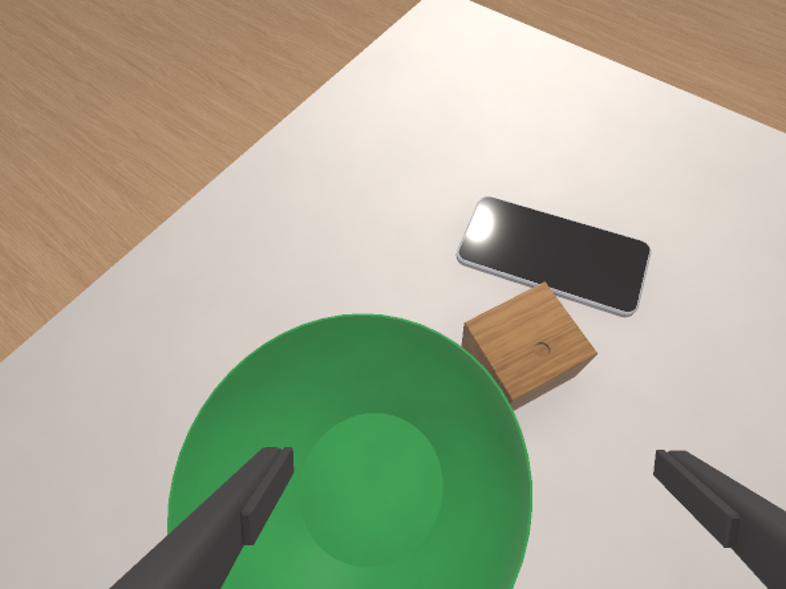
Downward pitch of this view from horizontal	63 degrees
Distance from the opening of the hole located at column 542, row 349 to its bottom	3mm
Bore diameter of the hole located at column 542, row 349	10mm
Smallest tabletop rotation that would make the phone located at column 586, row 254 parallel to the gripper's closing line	22 degrees
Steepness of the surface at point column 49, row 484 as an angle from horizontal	0 degrees
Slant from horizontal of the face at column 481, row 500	52 degrees
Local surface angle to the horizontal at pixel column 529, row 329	0 degrees
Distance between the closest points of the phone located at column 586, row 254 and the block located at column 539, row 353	22mm
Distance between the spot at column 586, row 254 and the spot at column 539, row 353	126mm
